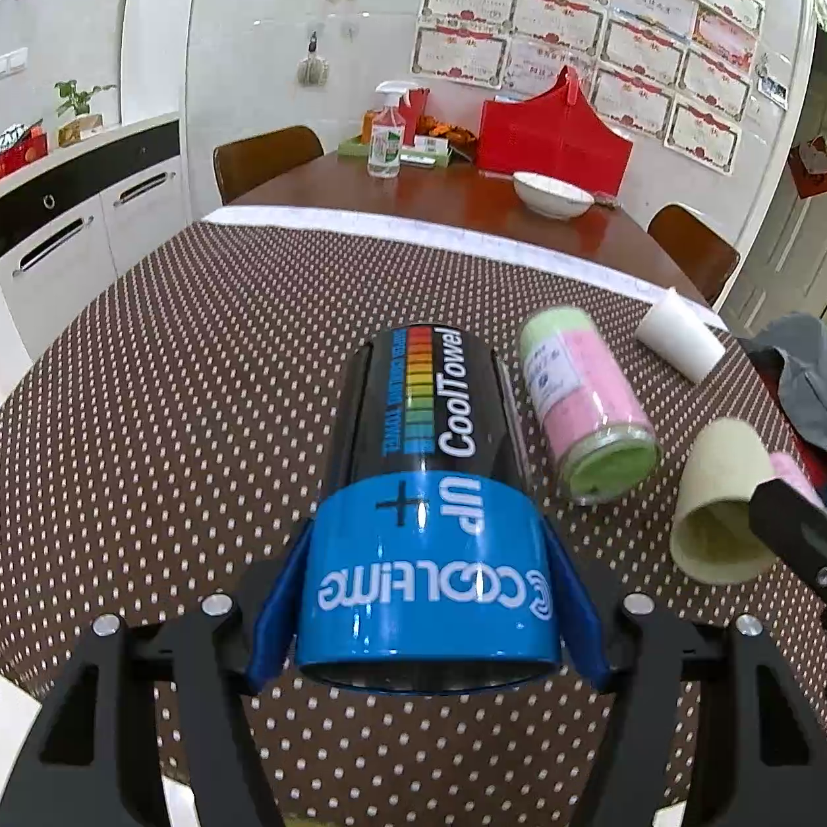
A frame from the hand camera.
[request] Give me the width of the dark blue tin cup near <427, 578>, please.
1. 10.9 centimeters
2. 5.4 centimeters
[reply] 2
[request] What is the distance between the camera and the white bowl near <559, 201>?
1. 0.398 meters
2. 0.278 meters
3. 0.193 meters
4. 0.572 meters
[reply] 4
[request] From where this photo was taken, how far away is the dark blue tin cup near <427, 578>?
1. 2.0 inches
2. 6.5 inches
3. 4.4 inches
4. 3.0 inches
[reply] 4
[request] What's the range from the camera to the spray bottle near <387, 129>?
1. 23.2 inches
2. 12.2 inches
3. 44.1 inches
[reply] 1
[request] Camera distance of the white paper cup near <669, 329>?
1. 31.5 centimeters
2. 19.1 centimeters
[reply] 1
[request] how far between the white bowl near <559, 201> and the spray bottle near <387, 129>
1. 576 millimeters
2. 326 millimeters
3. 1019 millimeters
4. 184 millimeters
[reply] 2
